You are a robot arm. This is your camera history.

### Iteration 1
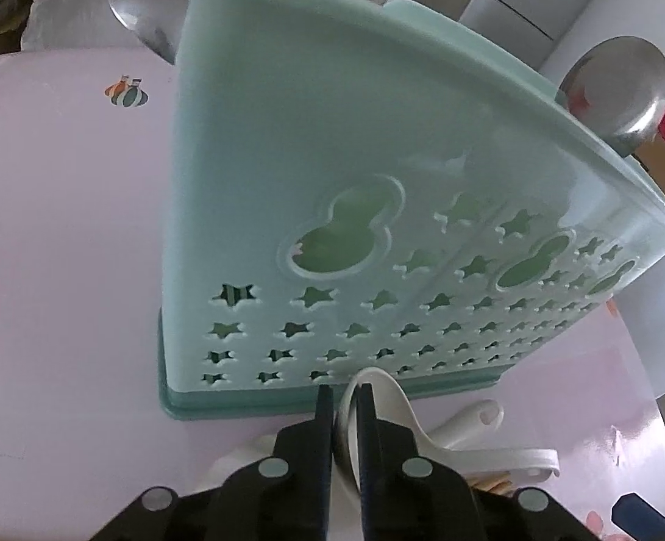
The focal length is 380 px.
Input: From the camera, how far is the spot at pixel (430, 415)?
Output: 17.0 centimeters.
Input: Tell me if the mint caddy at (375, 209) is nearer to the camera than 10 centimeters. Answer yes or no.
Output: Yes.
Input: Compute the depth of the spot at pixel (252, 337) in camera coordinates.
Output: 8.8 centimeters.
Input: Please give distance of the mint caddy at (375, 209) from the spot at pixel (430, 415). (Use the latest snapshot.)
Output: 14.3 centimeters.
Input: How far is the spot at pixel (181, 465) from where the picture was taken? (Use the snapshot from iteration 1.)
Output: 11.6 centimeters.

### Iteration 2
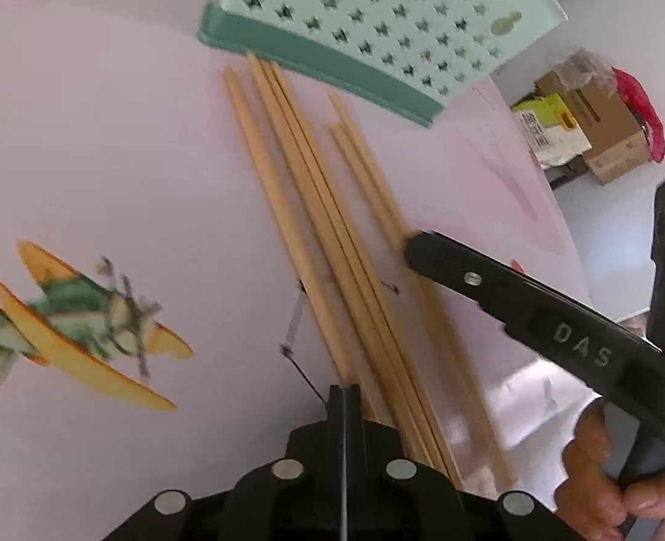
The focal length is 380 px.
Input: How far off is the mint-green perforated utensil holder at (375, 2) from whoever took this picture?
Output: 16.7 centimeters.
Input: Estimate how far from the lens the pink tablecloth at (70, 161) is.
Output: 10.5 centimeters.
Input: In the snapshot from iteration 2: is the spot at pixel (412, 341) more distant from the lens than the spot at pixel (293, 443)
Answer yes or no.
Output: Yes.
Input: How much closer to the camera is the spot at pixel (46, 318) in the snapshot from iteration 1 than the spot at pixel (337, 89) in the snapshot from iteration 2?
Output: 9.5 centimeters.
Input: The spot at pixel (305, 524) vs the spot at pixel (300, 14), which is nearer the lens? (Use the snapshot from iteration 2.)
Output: The spot at pixel (305, 524).
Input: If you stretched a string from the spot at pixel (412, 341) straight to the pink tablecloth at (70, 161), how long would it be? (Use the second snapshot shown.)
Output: 15.9 centimeters.
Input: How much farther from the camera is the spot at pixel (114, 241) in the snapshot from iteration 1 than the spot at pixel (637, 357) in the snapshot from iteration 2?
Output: 9.1 centimeters.
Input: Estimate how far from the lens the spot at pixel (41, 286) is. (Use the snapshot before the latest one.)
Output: 13.2 centimeters.
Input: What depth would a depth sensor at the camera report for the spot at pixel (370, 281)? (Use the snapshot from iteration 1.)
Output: 7.8 centimeters.
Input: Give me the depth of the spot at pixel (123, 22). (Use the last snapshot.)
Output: 14.4 centimeters.
